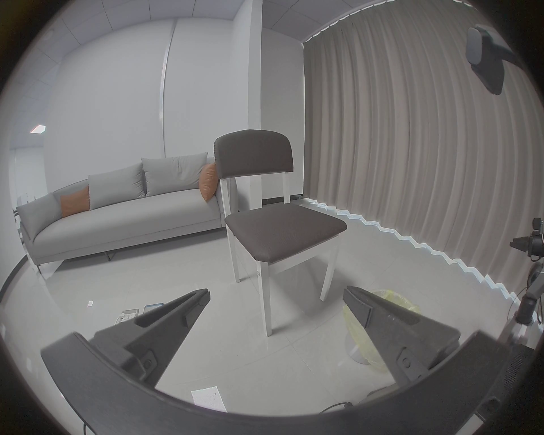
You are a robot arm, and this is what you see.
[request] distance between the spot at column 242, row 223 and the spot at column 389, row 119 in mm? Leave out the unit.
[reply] 1808
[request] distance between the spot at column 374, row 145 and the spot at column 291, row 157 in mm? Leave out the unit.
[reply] 1281
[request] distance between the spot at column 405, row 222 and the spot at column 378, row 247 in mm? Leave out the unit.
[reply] 467
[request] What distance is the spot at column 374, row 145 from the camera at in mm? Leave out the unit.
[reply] 1321
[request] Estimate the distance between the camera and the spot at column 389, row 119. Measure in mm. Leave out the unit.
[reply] 1094
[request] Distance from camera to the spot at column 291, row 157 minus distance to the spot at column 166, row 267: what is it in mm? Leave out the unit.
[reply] -163
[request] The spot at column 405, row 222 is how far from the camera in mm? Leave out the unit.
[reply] 1162
